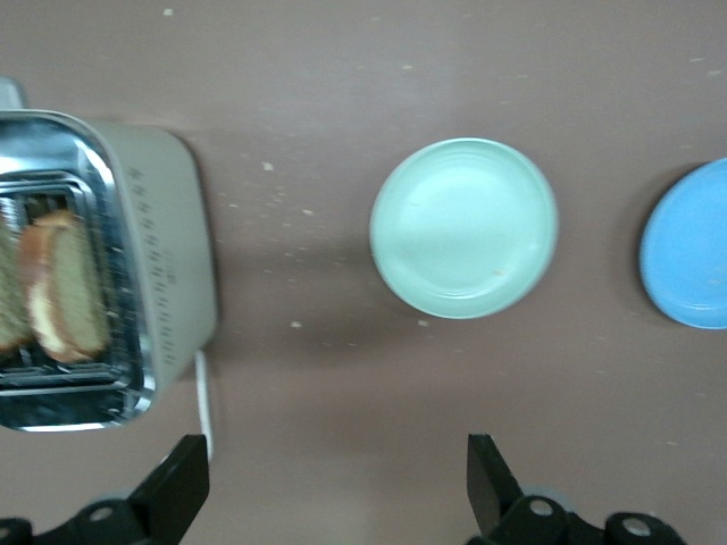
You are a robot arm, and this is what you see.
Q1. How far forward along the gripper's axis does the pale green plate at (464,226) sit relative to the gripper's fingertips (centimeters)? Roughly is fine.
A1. 34 centimeters

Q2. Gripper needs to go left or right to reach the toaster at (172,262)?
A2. left

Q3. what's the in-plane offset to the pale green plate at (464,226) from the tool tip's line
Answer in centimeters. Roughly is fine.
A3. right by 12 centimeters, then up by 9 centimeters

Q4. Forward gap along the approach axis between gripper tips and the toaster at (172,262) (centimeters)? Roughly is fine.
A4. 23 centimeters

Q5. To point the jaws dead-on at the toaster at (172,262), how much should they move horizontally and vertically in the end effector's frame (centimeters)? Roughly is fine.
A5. left by 16 centimeters, then up by 6 centimeters

